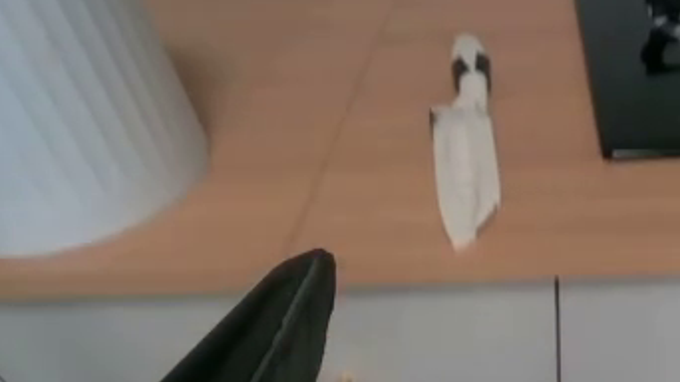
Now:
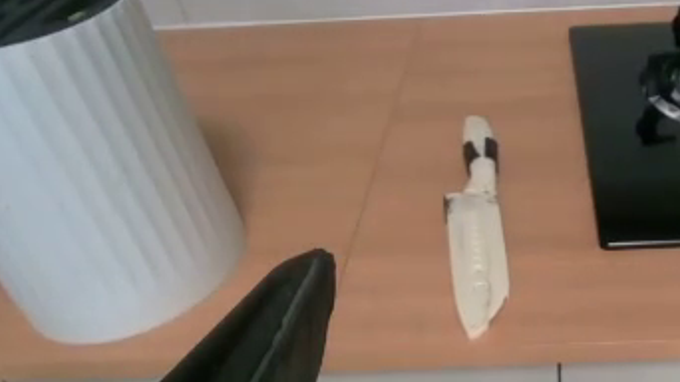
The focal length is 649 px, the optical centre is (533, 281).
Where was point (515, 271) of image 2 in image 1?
[507, 183]
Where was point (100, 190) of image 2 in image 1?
[27, 64]
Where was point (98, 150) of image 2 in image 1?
[22, 15]
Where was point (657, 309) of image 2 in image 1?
[666, 219]
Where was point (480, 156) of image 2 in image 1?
[470, 70]
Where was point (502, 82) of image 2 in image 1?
[496, 10]
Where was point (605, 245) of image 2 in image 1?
[609, 155]
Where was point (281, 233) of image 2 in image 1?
[250, 149]
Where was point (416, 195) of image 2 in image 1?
[400, 113]
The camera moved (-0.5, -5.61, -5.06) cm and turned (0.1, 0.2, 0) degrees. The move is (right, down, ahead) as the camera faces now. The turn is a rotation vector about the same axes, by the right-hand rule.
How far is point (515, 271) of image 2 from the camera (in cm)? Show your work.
In image 1: (507, 183)
Lens distortion: small
Corrected for the turn = (507, 183) rotated by (-0.1, -0.2, 0) degrees = (505, 184)
Parallax in y = 184 − 271 = -87 px
Pixels from centre = 184 − 281 = -97 px
Depth = (focal length × move down − pixels from centre × move ahead) ÷ parallax = (649 × (-5.61) − (-97) × (-5.06)) ÷ (-87) = (-3640.89 − 490.82) ÷ (-87) = -4131.71 ÷ (-87) = 47.5 cm
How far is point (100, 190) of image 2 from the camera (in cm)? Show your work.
In image 1: (27, 64)
Lens distortion: small
Corrected for the turn = (27, 64) rotated by (-0.1, -0.2, 0) degrees = (24, 65)
Parallax in y = 65 − 190 = -125 px
Pixels from centre = 65 − 281 = -216 px
Depth = (focal length × move down − pixels from centre × move ahead) ÷ parallax = (649 × (-5.61) − (-216) × (-5.06)) ÷ (-125) = (-3640.89 − 1092.96) ÷ (-125) = -4733.85 ÷ (-125) = 37.9 cm
